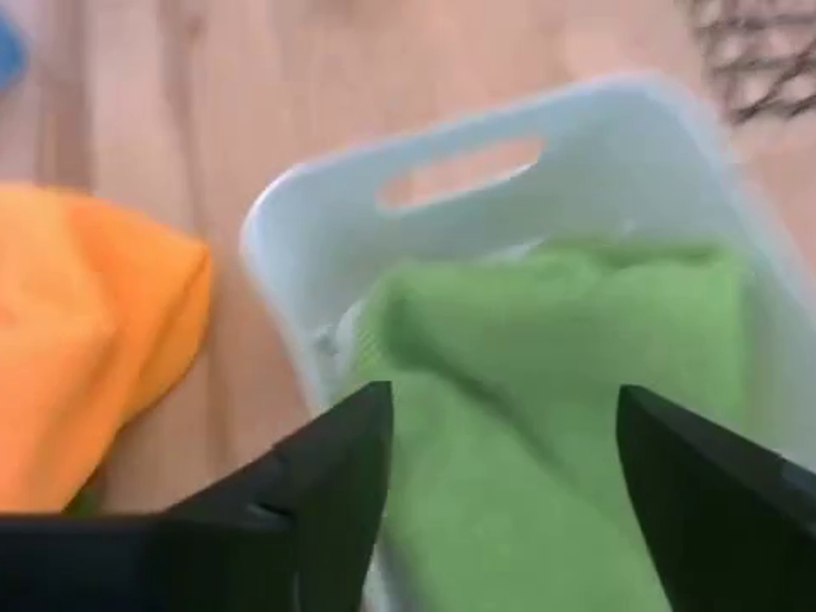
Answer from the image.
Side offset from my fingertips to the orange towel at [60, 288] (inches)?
Left: 5 in
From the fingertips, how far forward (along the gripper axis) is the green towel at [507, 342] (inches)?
2 in
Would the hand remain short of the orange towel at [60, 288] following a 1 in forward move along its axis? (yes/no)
Yes
